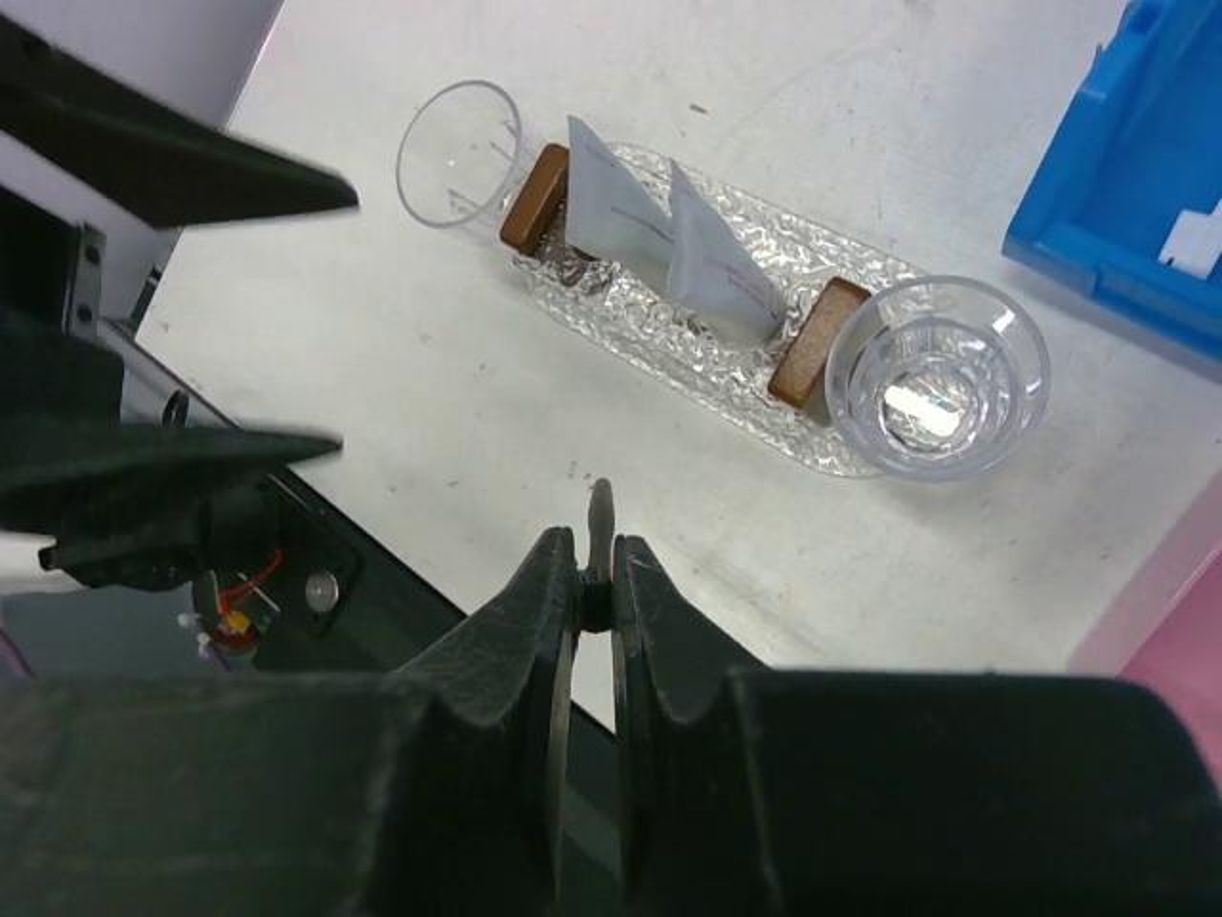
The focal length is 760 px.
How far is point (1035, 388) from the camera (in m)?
0.331
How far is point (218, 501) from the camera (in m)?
0.500
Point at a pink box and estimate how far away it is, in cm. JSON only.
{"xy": [1159, 631], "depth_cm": 33.3}
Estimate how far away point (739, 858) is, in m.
0.035
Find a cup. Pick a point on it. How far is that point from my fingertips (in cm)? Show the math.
Where the fingertips would meet: pixel (592, 550), depth ≈ 14.9 cm
Cup: pixel (936, 383), depth ≈ 37.9 cm
Ahead = object depth - fingertip depth = 37.9 - 14.9 = 23.0 cm
Right of the fingertips ≈ 17.0 cm
Down from the fingertips ≈ -5.6 cm
Total distance = √(ahead² + right² + down²) = √(23.0² + 17.0² + (-5.6)²) = 29.1 cm
